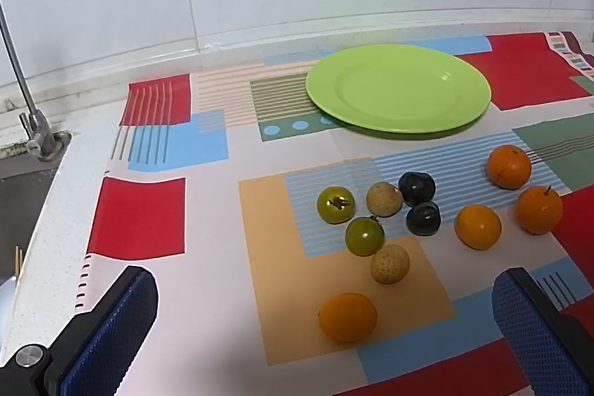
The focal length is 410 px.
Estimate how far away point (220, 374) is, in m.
0.217
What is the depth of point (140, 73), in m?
0.499
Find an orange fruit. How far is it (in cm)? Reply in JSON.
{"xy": [478, 226], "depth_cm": 27.8}
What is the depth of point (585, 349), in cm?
6.6
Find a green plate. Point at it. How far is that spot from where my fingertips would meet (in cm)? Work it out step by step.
Where the fingertips would meet: at (324, 260), depth ≈ 13.1 cm
Green plate: at (386, 89), depth ≈ 48.3 cm
Forward = object depth - fingertip depth = 48.3 - 13.1 = 35.2 cm
Right of the fingertips ≈ 7.5 cm
Down from the fingertips ≈ -11.3 cm
Total distance = sqrt(forward^2 + right^2 + down^2) = sqrt(35.2^2 + 7.5^2 + (-11.3)^2) = 37.7 cm
